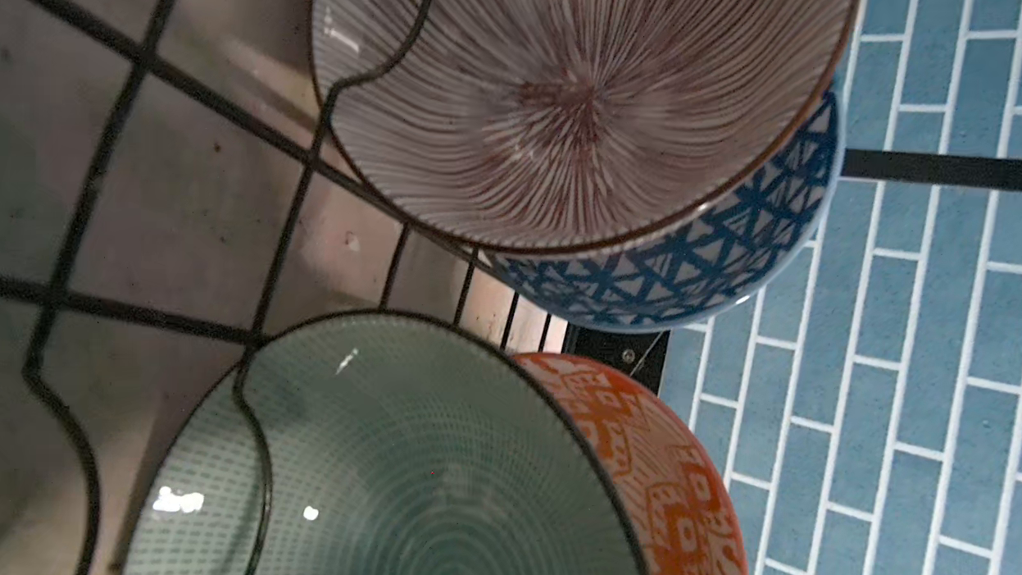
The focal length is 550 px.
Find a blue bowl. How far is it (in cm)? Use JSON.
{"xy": [657, 275], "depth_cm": 16.8}
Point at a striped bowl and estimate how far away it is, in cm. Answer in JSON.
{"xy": [571, 44], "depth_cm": 15.7}
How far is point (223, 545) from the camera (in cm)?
12.2
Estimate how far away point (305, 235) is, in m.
0.151
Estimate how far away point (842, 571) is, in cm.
48.3
